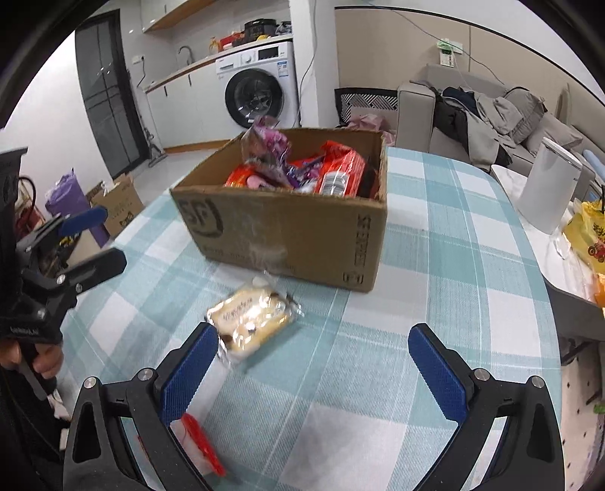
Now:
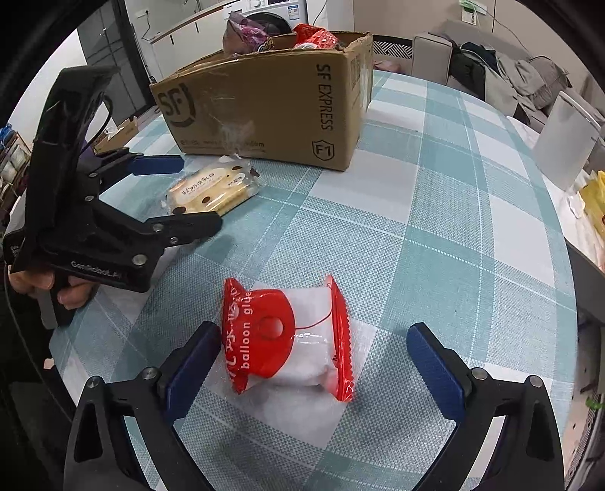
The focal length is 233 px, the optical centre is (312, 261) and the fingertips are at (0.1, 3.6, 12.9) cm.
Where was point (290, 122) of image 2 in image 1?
[324, 256]
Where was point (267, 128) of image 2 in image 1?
[301, 256]
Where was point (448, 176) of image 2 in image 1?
[453, 280]
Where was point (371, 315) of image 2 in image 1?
[402, 417]
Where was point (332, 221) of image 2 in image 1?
[365, 346]
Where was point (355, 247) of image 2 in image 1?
[386, 367]
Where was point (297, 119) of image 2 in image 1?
[332, 255]
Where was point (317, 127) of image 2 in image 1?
[350, 263]
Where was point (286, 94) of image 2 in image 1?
[323, 234]
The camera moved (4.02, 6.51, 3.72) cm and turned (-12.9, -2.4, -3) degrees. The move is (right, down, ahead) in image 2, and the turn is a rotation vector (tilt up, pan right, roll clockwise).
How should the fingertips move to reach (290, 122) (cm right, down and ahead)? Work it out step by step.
In image 1: (324, 256)
Lens distortion: too large to triangulate
Depth ~ 16.9 cm
Right of the camera ~ -1.9 cm
Down from the camera ~ -11.6 cm
Offset = (right, down, depth) - fingertips = (-1.9, -11.6, 16.9) - (0.1, 3.6, 12.9) = (-2.0, -15.2, 4.0) cm
Between the fingers? no
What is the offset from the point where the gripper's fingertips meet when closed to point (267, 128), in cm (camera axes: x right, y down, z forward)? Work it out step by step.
In image 1: (301, 256)
Lens distortion: too large to triangulate
Depth ~ 18.1 cm
Right of the camera ~ -4.0 cm
Down from the camera ~ -12.0 cm
Offset = (right, down, depth) - fingertips = (-4.0, -12.0, 18.1) - (0.1, 3.6, 12.9) = (-4.1, -15.6, 5.2) cm
Between the fingers? no
